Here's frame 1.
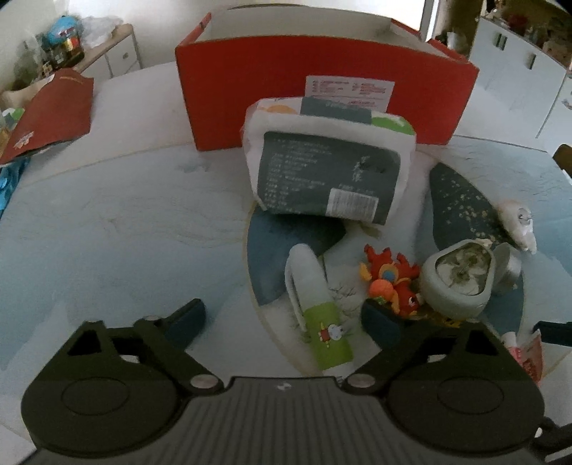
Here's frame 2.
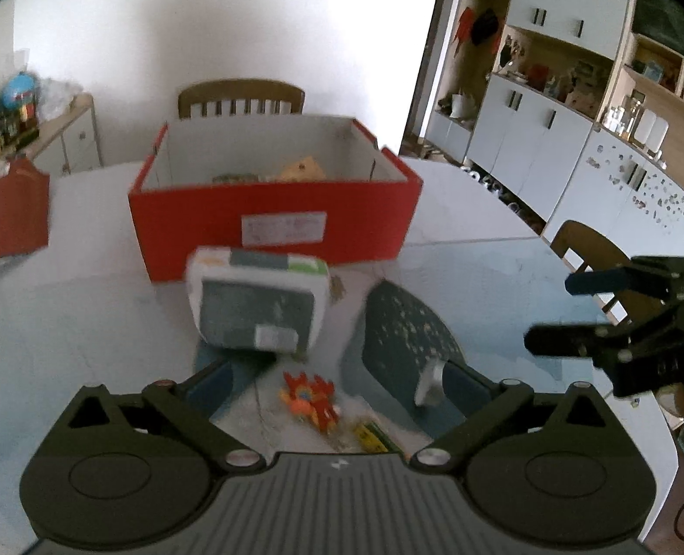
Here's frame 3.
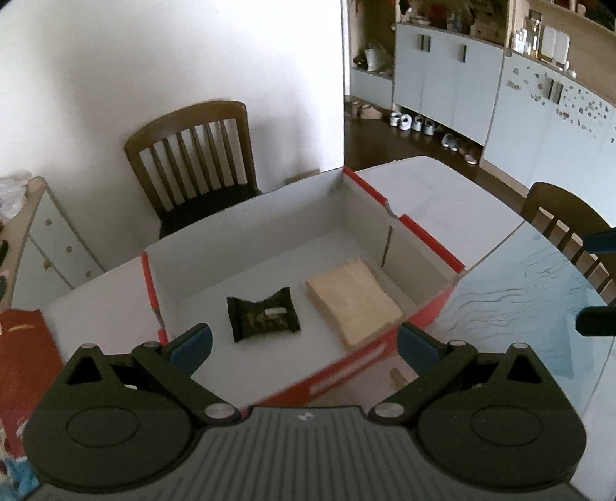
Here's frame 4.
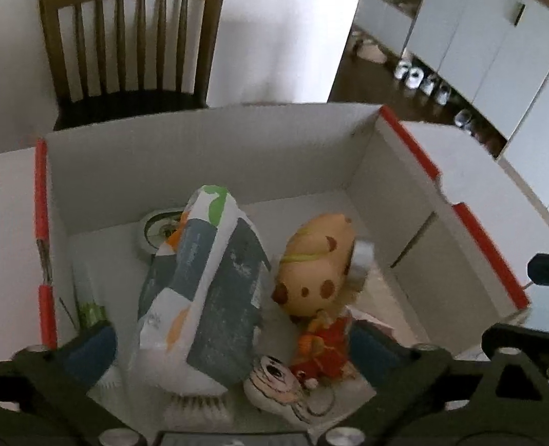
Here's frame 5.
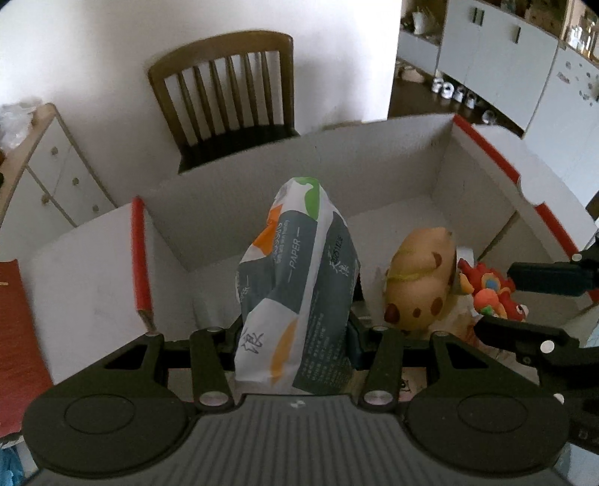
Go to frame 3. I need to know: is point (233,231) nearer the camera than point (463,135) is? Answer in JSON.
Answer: {"result": true}
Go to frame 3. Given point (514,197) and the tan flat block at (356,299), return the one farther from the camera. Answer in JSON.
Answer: {"result": "point (514,197)"}
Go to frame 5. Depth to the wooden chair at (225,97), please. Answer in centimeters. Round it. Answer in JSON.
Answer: {"result_cm": 83}
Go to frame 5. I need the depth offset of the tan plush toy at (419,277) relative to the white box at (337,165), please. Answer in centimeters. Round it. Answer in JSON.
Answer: {"result_cm": -5}
